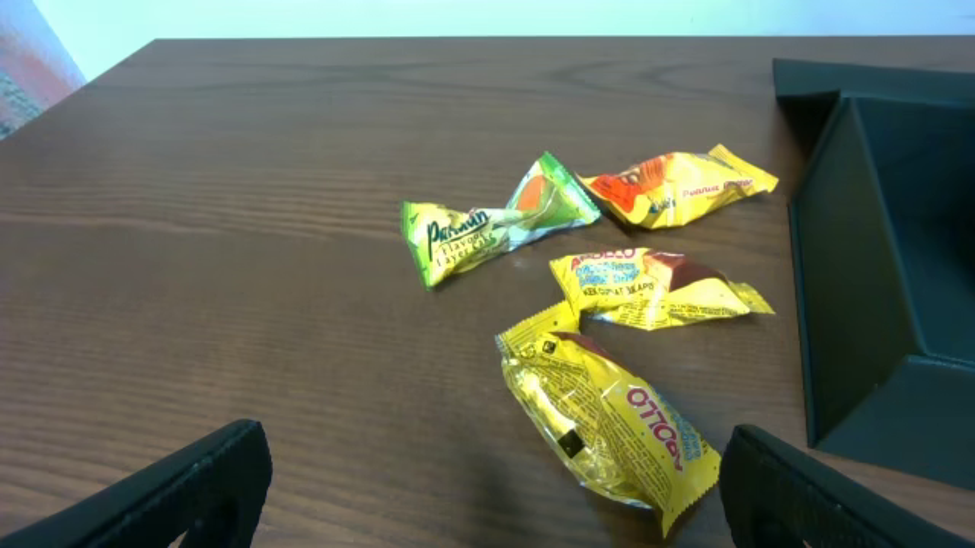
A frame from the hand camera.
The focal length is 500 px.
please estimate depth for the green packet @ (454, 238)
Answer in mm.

293mm.

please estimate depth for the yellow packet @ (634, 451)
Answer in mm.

200mm.

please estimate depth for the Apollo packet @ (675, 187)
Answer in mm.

311mm.

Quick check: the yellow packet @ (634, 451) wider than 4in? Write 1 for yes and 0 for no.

0

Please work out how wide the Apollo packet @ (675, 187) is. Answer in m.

Roughly 0.044m.

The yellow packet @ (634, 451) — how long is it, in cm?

That's around 10.4cm.

